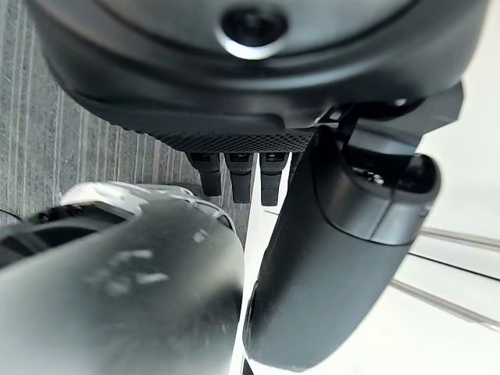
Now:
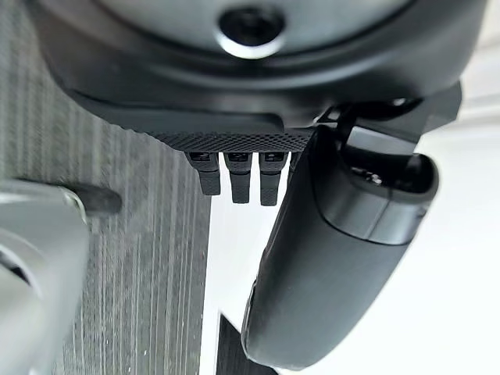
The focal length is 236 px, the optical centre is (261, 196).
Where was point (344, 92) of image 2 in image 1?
on the gripper
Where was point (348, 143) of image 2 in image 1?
on the gripper
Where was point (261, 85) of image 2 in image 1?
on the gripper
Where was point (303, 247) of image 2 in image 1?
on the gripper
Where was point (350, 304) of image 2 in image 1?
on the gripper
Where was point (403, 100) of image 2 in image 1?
on the gripper
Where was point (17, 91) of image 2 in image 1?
[93, 166]
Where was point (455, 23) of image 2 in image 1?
on the gripper
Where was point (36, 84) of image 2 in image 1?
[107, 160]
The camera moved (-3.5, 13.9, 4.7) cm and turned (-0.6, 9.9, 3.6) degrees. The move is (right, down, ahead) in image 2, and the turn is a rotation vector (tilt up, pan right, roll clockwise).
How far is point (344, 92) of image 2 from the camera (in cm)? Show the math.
In image 1: it moves with the camera, so can't triangulate
Estimated depth ≈ 4.9 cm
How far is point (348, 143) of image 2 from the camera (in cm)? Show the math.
In image 1: it moves with the camera, so can't triangulate
Estimated depth ≈ 5.5 cm
